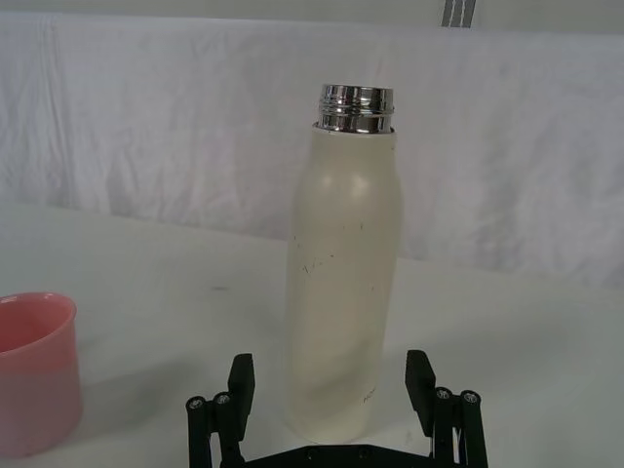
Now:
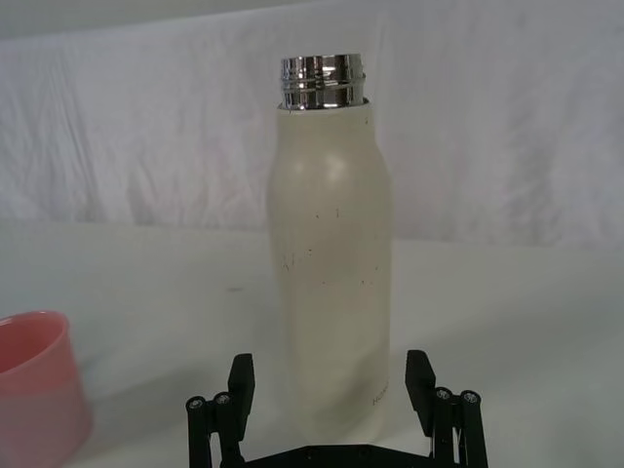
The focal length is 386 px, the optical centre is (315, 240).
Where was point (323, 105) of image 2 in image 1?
[356, 130]
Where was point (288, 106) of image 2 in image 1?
[324, 126]
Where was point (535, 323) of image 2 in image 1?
[499, 340]
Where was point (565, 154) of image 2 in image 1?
[531, 191]
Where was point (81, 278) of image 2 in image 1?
[57, 264]
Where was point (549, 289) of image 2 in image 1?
[511, 311]
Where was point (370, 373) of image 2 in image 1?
[364, 373]
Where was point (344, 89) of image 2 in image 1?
[376, 118]
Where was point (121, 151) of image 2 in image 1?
[106, 139]
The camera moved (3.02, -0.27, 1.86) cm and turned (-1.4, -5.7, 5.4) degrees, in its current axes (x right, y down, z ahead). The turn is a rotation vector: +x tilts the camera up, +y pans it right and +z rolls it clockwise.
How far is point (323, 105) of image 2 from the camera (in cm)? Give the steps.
In image 1: (356, 130)
Lens distortion: small
Corrected for the turn = (356, 130) rotated by (1.4, 5.7, -5.4) degrees = (384, 113)
Parallax in x = 384 - 323 = 61 px
Pixels from centre = 384 - 315 = 69 px
Depth = (focal length · move right - pixels from centre · move ahead) / parallax = (386 · 3.02 - 69 · 1.86) / 61 = (1165.72 - 128.34) / 61 = 1037.38 / 61 = 17.0 cm
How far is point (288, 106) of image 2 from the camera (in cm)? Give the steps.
In image 1: (324, 126)
Lens distortion: small
Corrected for the turn = (324, 126) rotated by (1.4, 5.7, -5.4) degrees = (351, 113)
Parallax in x = 351 - 288 = 63 px
Pixels from centre = 351 - 315 = 36 px
Depth = (focal length · move right - pixels from centre · move ahead) / parallax = (386 · 3.02 - 36 · 1.86) / 63 = (1165.72 - 66.96) / 63 = 1098.76 / 63 = 17.4 cm
